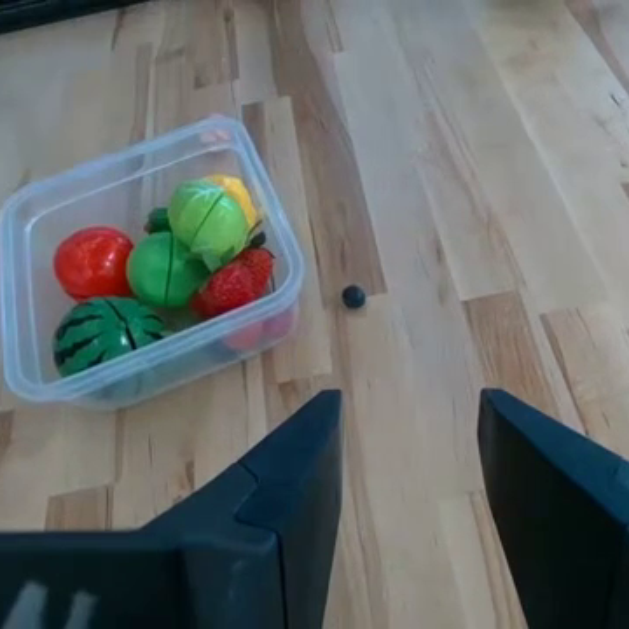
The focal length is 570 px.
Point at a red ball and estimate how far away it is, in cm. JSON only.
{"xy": [91, 259], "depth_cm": 36.5}
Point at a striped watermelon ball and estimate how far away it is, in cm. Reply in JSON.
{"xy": [110, 325], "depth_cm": 31.8}
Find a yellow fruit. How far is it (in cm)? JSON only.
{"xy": [235, 186], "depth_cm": 37.1}
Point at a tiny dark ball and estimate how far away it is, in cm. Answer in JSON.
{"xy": [355, 294], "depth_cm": 38.0}
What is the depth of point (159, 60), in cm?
57.9
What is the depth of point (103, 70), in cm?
58.2
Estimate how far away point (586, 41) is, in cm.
51.2
